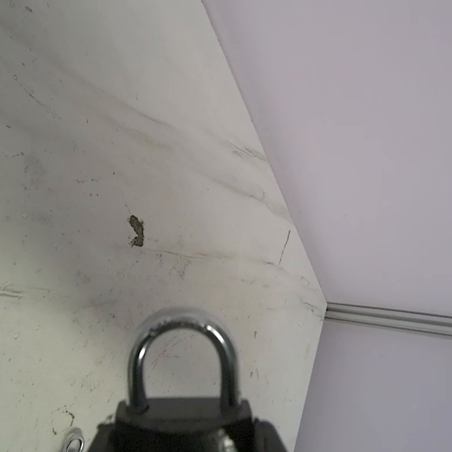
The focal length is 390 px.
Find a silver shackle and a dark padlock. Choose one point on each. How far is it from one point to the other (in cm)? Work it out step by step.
Silver shackle: pixel (176, 317), depth ≈ 8.8 cm
Dark padlock: pixel (183, 442), depth ≈ 8.4 cm
Gap in the image plane ≈ 2.4 cm
Depth gap = 8.8 - 8.4 = 0.4 cm
Distance = √(gap in the image plane² + depth gap²) = √(2.4² + 0.4²) = 2.4 cm
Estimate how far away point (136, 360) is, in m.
0.09
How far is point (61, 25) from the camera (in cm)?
32.0
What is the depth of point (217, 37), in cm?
52.7
